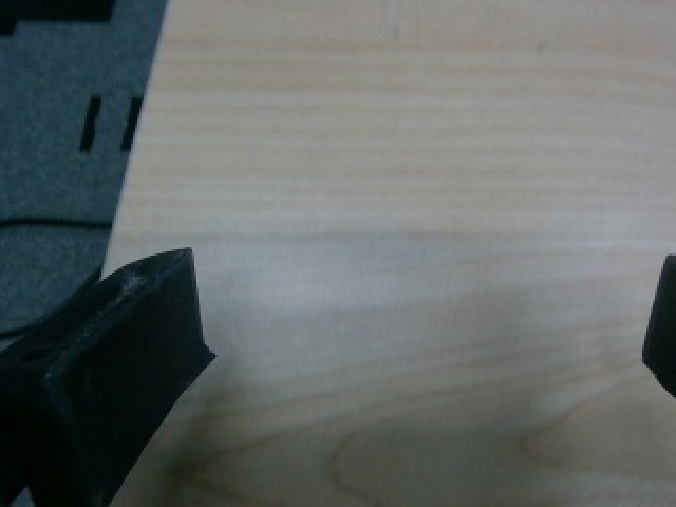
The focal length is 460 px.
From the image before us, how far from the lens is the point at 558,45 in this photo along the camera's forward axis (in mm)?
163

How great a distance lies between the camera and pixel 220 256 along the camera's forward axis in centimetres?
12.4

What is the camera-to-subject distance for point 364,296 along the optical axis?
0.384 ft

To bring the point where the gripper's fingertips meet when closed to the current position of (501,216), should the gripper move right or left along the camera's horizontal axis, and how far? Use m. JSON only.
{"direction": "right", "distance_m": 0.026}

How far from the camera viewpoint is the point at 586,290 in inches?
4.53

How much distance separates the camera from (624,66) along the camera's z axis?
15.8 cm

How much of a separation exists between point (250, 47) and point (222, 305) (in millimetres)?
96

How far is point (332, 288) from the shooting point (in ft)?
0.392

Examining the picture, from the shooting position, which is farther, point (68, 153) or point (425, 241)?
point (68, 153)

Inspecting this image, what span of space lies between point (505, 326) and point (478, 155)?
54 millimetres

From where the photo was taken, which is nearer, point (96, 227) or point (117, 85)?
point (96, 227)

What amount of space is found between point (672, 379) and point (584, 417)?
1.05 inches

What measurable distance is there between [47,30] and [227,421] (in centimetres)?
111.5

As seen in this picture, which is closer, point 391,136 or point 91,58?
point 391,136

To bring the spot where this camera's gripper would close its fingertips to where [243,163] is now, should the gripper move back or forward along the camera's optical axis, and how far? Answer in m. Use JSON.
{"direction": "forward", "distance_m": 0.027}

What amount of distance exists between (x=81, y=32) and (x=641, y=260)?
43.50 inches

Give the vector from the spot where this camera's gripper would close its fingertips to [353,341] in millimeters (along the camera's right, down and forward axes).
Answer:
(-16, 14, 1)

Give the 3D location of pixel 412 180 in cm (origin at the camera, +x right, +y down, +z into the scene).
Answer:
(2.2, -2.1, 13.2)

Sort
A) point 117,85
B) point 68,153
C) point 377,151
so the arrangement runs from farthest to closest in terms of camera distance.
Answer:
point 117,85 > point 68,153 > point 377,151

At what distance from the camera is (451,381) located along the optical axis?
0.106 metres

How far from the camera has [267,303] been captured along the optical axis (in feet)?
0.387

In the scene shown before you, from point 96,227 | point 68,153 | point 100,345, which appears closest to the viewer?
point 100,345

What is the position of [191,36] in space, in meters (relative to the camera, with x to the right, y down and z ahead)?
(-0.051, -0.076, 0.165)

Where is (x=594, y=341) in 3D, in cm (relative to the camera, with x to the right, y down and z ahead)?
(6.4, 2.2, 10.9)

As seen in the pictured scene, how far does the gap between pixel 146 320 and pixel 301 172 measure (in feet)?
0.242

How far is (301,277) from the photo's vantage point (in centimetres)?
12.1

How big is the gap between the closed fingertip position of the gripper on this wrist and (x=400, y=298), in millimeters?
6
